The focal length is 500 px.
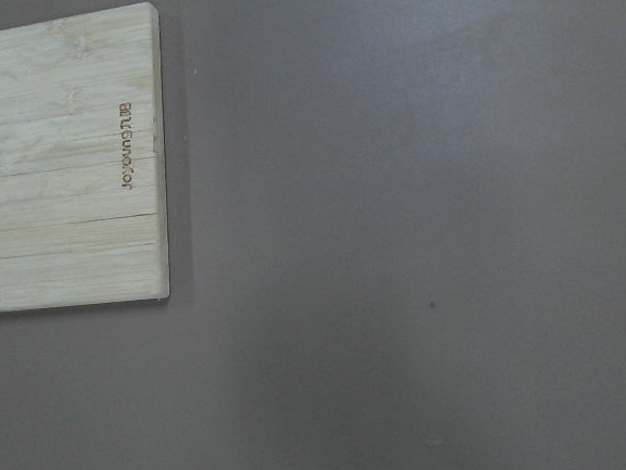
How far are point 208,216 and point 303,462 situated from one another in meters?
0.20

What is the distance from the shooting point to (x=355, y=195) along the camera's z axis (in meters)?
0.38

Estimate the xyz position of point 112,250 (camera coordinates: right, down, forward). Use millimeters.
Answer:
(-156, 12, 394)

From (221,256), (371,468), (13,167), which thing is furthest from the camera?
(13,167)

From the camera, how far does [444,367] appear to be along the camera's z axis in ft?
1.16

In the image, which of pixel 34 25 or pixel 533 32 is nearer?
pixel 533 32

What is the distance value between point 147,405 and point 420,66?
33.4 centimetres

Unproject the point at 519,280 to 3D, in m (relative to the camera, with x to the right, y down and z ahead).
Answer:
(0.144, 0.032, 0.348)

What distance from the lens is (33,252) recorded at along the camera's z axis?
407 millimetres

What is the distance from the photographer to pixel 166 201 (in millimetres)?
405

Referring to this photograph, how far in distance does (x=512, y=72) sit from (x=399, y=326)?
0.20m

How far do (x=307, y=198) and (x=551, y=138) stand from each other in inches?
7.14

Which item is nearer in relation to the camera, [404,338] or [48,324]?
[404,338]

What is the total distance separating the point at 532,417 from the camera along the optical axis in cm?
33.9

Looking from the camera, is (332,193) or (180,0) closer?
(332,193)

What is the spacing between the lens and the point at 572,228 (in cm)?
34.4

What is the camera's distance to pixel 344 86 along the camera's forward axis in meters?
0.39

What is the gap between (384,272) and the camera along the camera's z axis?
367 millimetres

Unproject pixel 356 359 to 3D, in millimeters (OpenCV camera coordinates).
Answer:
(32, 91, 365)

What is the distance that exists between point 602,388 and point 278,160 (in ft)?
0.92

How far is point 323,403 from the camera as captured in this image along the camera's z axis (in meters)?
0.37

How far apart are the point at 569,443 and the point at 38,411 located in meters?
0.40

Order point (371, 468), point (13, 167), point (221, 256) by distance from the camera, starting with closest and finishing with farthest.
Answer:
point (371, 468)
point (221, 256)
point (13, 167)
